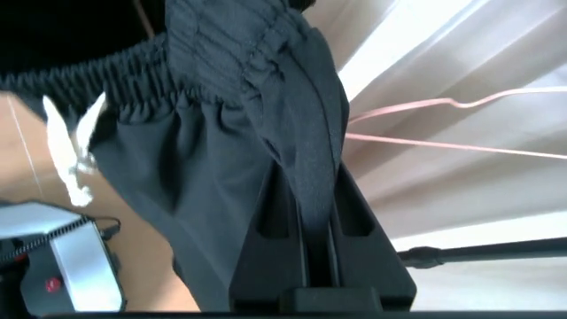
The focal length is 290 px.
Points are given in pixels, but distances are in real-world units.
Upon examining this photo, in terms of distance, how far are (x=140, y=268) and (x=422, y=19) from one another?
105.9 cm

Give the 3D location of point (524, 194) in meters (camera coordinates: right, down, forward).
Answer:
(0.441, 0.064, 0.510)

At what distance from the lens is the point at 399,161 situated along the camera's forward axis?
713 millimetres

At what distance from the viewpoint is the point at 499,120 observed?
0.51m

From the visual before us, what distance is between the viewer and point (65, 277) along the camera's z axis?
27.11 inches

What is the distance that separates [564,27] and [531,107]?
12.0 centimetres

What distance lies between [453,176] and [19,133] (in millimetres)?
1317

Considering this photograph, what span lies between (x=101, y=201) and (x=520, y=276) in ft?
3.89

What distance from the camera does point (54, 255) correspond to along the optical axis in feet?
2.29

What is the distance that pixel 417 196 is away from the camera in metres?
0.71

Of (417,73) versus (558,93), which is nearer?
(558,93)

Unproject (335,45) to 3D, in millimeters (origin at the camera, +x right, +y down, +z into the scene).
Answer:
(145, -307, 767)

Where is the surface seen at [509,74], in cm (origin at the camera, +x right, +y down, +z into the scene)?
(38.9, -14.4, 47.9)

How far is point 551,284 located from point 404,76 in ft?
1.67

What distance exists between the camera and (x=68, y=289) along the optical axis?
2.248 feet

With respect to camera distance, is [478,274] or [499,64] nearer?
[499,64]

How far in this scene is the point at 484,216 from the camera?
0.58 meters

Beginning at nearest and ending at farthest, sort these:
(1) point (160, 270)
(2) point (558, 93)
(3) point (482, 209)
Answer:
(2) point (558, 93), (3) point (482, 209), (1) point (160, 270)

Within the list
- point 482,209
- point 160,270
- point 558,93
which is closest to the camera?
point 558,93

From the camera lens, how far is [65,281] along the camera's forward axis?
2.252 ft

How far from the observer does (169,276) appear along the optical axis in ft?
3.19

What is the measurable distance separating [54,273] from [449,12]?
3.416ft
